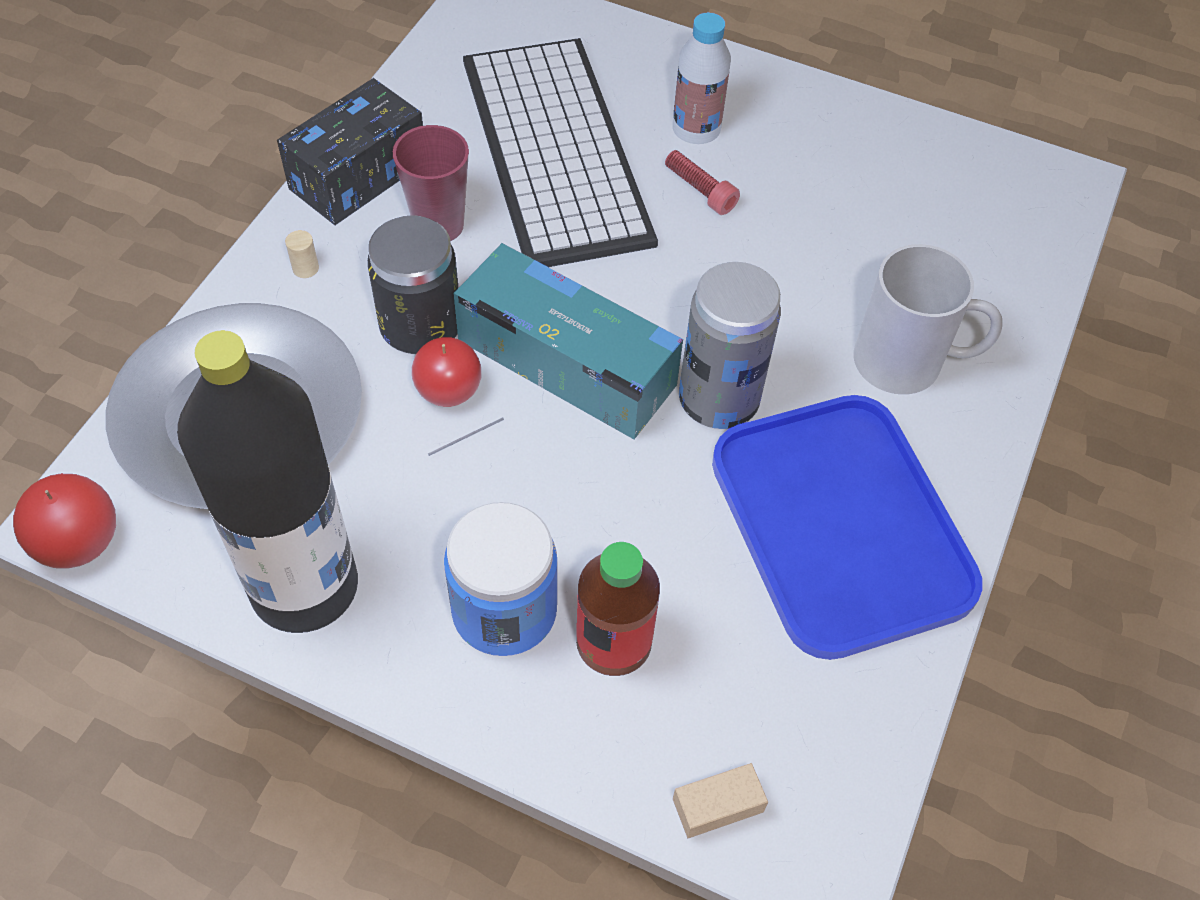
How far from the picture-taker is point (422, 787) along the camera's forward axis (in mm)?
1644

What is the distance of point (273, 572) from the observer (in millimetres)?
928

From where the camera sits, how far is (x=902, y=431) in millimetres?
1120

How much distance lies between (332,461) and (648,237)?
0.37 m

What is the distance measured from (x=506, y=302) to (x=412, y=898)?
82.8 cm

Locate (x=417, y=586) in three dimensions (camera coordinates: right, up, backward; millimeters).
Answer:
(-148, -111, -1041)

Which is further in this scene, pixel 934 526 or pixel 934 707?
pixel 934 526

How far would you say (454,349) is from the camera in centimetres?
110.3

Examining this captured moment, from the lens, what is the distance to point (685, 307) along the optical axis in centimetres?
120.7

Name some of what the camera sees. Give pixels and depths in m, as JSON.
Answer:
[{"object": "jar", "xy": [729, 344], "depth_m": 1.026}]

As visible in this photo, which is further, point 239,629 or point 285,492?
point 239,629

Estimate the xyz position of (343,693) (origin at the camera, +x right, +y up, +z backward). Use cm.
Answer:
(-19.8, -18.8, -98.9)

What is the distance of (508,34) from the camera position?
4.626 feet

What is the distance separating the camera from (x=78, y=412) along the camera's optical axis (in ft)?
6.37

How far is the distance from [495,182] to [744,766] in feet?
2.12

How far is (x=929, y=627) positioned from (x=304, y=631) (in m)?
0.50

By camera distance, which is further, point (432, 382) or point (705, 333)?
point (432, 382)

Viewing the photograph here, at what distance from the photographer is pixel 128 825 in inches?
63.24
